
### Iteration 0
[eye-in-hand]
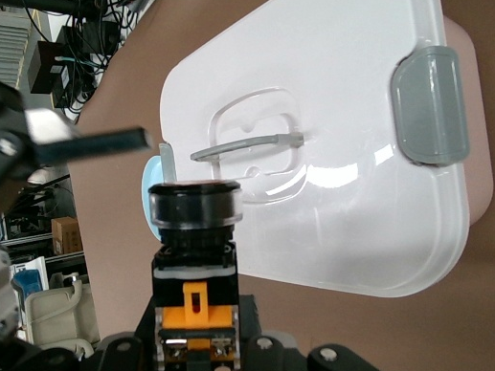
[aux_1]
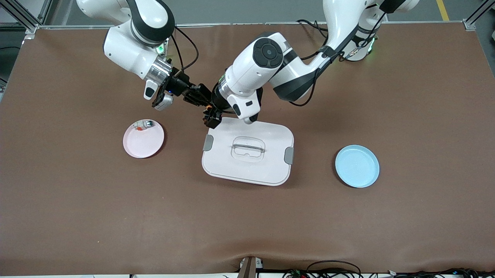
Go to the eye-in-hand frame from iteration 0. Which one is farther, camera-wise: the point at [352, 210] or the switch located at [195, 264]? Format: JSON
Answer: {"value": "point at [352, 210]"}

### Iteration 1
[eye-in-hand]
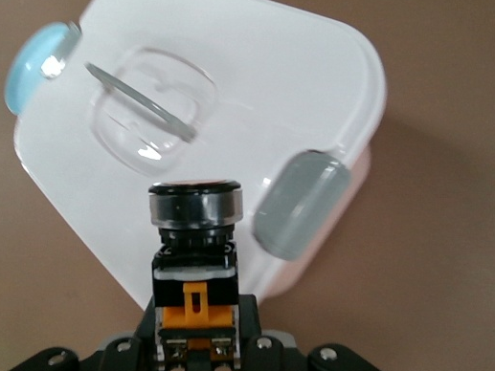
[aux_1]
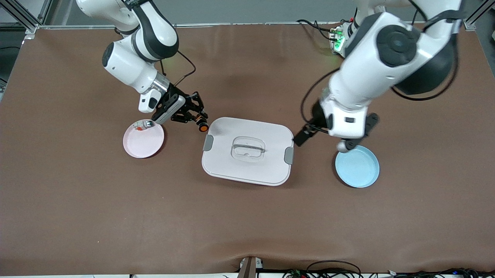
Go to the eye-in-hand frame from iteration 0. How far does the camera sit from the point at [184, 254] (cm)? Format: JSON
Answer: {"value_cm": 12.8}
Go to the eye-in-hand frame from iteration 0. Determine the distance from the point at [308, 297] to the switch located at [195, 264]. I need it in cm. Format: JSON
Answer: {"value_cm": 41.0}
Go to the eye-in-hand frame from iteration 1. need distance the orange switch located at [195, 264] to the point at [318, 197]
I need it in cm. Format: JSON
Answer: {"value_cm": 11.1}
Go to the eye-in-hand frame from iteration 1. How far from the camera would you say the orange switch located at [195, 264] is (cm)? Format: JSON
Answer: {"value_cm": 12.6}
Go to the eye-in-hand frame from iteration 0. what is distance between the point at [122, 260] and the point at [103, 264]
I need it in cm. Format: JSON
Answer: {"value_cm": 17.9}
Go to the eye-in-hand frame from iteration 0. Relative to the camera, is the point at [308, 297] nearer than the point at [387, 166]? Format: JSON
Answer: {"value": false}
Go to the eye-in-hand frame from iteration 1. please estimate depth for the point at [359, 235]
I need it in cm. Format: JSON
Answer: {"value_cm": 35.2}
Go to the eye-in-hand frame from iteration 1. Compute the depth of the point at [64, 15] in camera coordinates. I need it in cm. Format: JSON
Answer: {"value_cm": 69.2}
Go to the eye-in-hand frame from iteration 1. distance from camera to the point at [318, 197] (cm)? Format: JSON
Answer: {"value_cm": 21.8}
